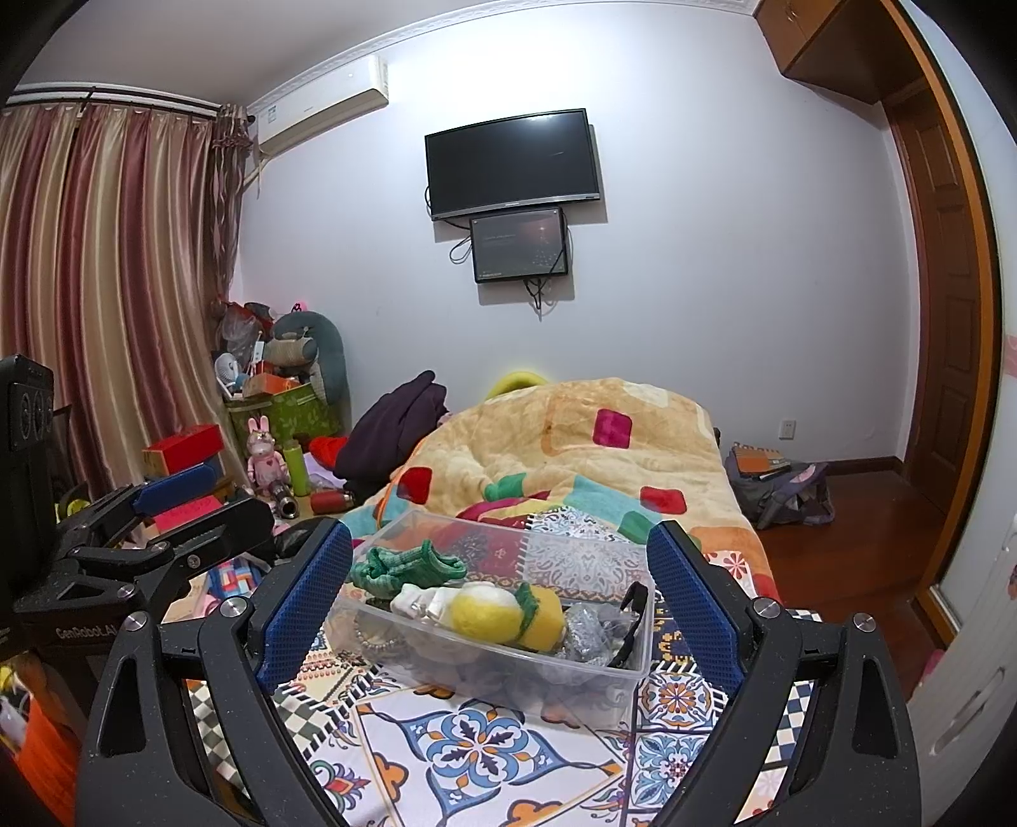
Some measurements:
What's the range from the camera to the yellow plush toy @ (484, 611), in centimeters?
22.4
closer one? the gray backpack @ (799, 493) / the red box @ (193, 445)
red box
